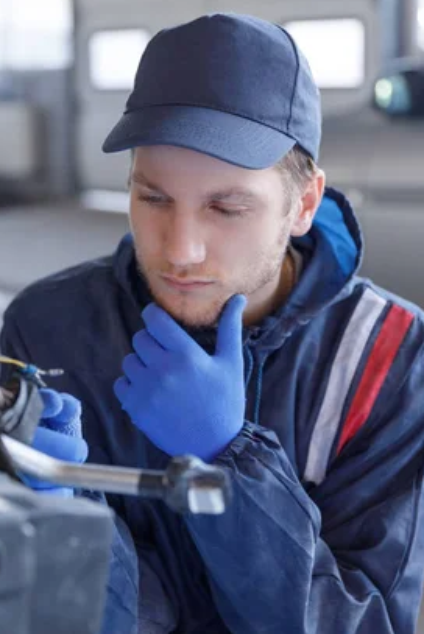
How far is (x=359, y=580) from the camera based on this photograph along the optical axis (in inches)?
48.9

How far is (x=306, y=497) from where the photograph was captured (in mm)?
1108

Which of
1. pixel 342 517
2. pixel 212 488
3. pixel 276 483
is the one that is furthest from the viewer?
pixel 342 517

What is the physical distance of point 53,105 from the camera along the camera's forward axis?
8.53m

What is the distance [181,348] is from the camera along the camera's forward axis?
1116 millimetres

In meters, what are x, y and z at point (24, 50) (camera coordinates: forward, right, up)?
(8.78, -1.48, 2.10)

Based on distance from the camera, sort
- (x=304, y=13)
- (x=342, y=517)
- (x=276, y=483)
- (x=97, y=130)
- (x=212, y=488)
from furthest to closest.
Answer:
(x=97, y=130) → (x=304, y=13) → (x=342, y=517) → (x=276, y=483) → (x=212, y=488)

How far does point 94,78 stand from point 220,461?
735 centimetres

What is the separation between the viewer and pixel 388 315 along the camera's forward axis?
4.55 feet

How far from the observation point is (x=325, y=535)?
51.3 inches

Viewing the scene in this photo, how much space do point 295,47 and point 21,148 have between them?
24.4ft

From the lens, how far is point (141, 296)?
1.44m

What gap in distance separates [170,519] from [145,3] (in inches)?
263

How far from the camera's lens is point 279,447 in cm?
112

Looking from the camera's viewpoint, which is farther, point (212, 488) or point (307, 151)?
point (307, 151)

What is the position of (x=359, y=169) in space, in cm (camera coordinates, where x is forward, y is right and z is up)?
(341, 45, 45)

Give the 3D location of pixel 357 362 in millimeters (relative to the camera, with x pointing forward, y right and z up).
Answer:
(1358, 175, -54)

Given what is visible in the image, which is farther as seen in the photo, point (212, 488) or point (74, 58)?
point (74, 58)

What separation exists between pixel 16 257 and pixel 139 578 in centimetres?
472

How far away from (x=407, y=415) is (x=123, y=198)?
6.69 meters

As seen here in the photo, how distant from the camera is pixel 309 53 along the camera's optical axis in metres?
6.69

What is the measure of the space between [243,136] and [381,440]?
1.28 feet

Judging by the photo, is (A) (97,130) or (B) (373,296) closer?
(B) (373,296)
